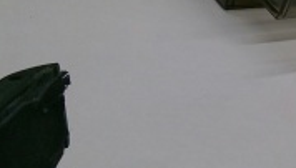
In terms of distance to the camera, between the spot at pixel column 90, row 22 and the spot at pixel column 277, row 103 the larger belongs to the spot at pixel column 90, row 22.
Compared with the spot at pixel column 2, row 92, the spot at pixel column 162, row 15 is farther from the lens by 9 inches.
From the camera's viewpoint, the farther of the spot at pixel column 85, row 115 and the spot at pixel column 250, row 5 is the spot at pixel column 250, row 5.
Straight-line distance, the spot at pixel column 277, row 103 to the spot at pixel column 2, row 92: 8 inches.
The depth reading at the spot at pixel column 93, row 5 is 12 inches.
